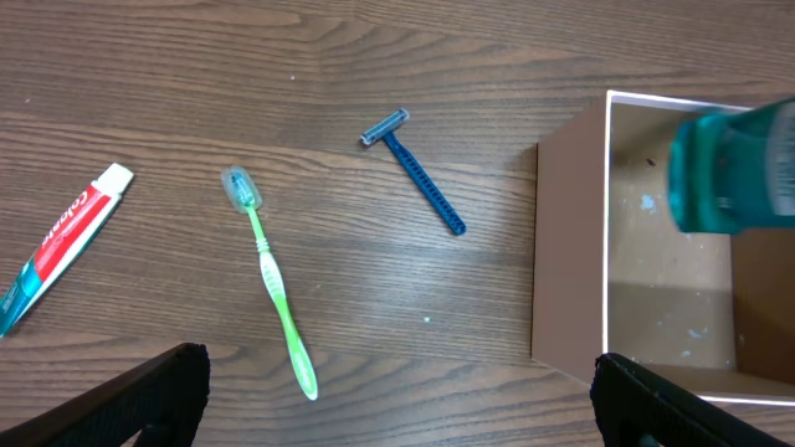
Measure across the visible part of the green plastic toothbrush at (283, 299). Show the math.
Real size ~ 18.0 cm
Endpoints: (233, 166), (317, 389)
Size in the image = sqrt((317 - 233)**2 + (389 - 166)**2) = 238 px
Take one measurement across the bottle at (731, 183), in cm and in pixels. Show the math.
Real size ~ 6.5 cm
Endpoints: (731, 116), (731, 232)
Size in the image = 232 - 116 = 116 px
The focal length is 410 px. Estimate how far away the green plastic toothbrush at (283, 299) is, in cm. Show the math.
Distance = focal length * real size / size in the image = 410 * 18.0 / 238 = 31.0 cm
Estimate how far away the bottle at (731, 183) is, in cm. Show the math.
Distance = focal length * real size / size in the image = 410 * 6.5 / 116 = 23.0 cm
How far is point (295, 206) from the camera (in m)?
0.327
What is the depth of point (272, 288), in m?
0.305
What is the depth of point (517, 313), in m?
0.332
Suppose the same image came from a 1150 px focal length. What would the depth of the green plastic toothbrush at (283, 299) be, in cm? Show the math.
Distance = focal length * real size / size in the image = 1150 * 18.0 / 238 = 87.0 cm
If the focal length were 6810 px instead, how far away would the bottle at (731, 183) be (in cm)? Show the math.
Distance = focal length * real size / size in the image = 6810 * 6.5 / 116 = 381.6 cm
